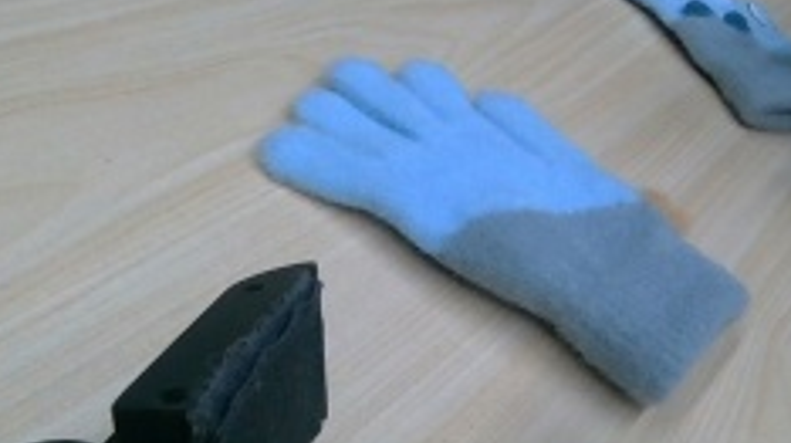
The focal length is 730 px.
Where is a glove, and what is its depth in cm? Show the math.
Pixel: (458, 167)
Edge pixels: (317, 88), (713, 334)
Size in pixels = √((713 - 317)² + (334 - 88)²) = 466 px
Real size ≈ 12.9 cm
Distance = focal length × real size / size in pixels = 730 × 12.9 / 466 = 20.2 cm
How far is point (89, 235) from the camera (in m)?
0.161
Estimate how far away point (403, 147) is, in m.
0.201
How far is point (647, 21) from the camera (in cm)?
32.8
